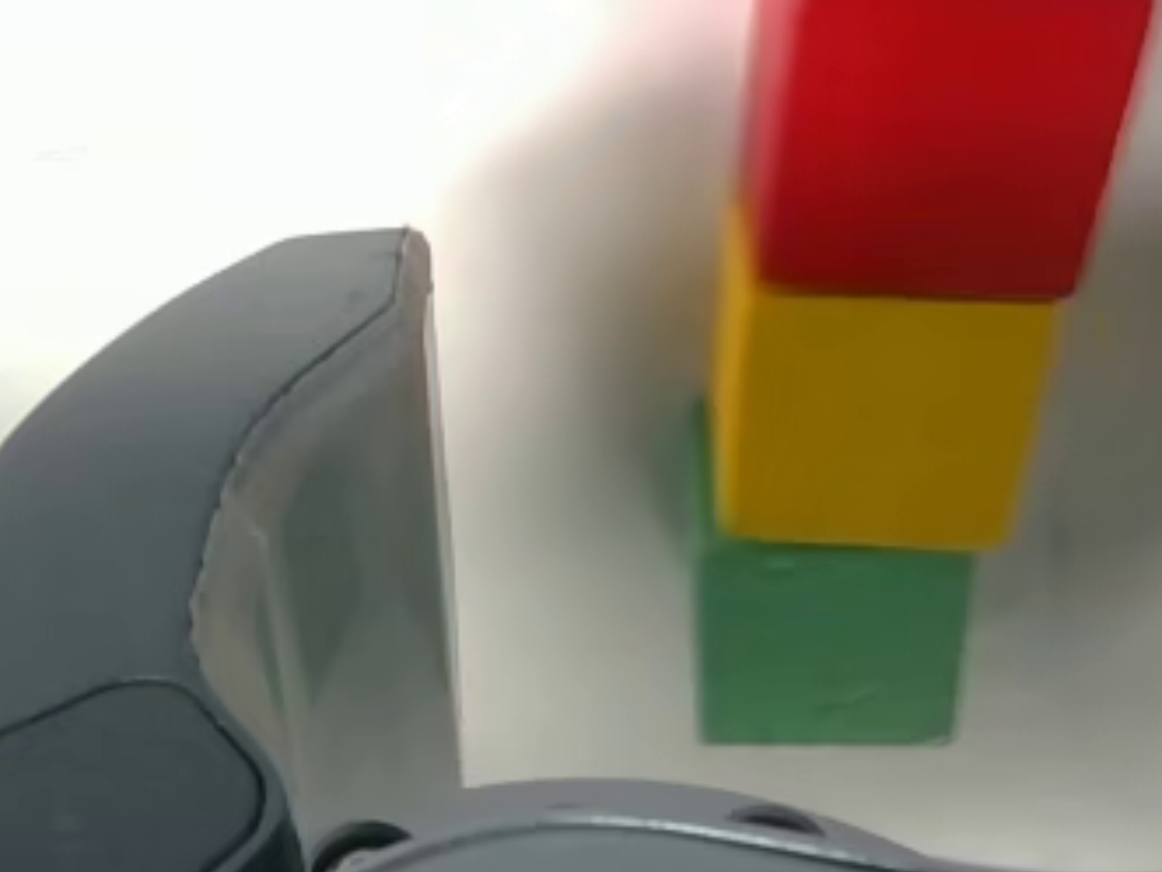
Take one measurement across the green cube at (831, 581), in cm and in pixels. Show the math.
Actual size ~ 3.9 cm
Endpoints: (698, 581), (967, 581)
Size in pixels = 967 - 698 = 269 px
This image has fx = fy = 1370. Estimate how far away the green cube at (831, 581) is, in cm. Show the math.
Distance = focal length * actual size / size in pixels = 1370 * 3.9 / 269 = 19.9 cm
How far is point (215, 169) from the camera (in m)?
0.221
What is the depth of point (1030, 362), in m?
0.175
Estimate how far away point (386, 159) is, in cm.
21.6
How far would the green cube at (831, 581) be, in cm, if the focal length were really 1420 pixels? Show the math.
Distance = focal length * actual size / size in pixels = 1420 * 3.9 / 269 = 20.6 cm
